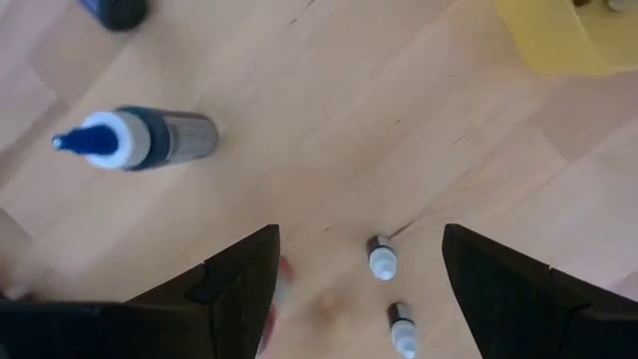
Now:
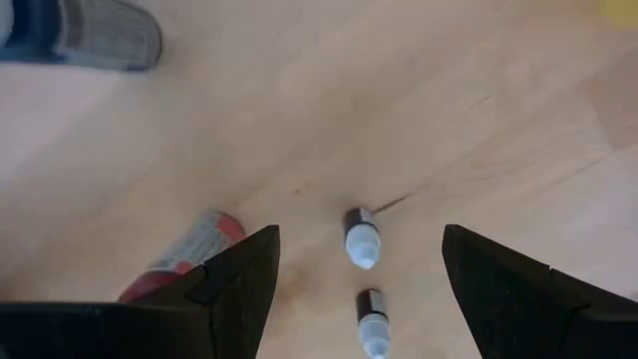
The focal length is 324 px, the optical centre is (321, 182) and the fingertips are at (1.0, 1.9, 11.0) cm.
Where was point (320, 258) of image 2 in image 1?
[352, 281]
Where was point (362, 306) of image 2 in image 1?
[392, 317]
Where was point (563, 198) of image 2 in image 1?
[540, 207]
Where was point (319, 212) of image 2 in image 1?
[346, 243]
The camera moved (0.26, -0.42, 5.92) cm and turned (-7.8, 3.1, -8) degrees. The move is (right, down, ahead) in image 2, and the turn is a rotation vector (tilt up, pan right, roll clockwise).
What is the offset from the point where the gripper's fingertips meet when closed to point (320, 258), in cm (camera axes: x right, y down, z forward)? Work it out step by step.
In image 1: (352, 281)
Lens distortion: small
Corrected for the turn = (352, 281) rotated by (7.8, -3.1, 8) degrees = (323, 236)
Disparity in y = 236 - 258 = -22 px
Pixels from centre = 236 - 182 = 54 px
Depth = (focal length × move down - pixels from centre × move ahead) / disparity = (324 × (-0.42) - 54 × 5.92) / (-22) = (-136.08 - 319.68) / (-22) = -455.76 / (-22) = 20.7 cm
Right of the camera = (x - centre x) × depth / focal length = (320 - 321) × 20.7 / 324 = -0.1 cm
Down from the camera = (y - centre y) × depth / focal length = (258 - 182) × 20.7 / 324 = 4.9 cm
From the fingertips = (right, down, depth) - fingertips = (-0.1, 4.9, 20.7) - (1.0, 1.9, 11.0) = (-1.1, 3.0, 9.7) cm
Between the fingers? no
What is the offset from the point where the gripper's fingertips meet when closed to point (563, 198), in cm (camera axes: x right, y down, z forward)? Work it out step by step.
In image 1: (540, 207)
Lens distortion: small
Corrected for the turn = (540, 207) rotated by (7.8, -3.1, 8) degrees = (512, 191)
Disparity in x = 512 - 563 = -51 px
Pixels from centre = 512 - 321 = 191 px
Depth = (focal length × move right - pixels from centre × move ahead) / disparity = (324 × 0.26 - 191 × 5.92) / (-51) = (84.24 - 1130.72) / (-51) = -1046.48 / (-51) = 20.5 cm
Right of the camera ≈ 15.5 cm
Down from the camera ≈ 1.0 cm
From the fingertips = (right, down, depth) - fingertips = (15.5, 1.0, 20.5) - (1.0, 1.9, 11.0) = (14.5, -0.9, 9.5) cm
Between the fingers? no
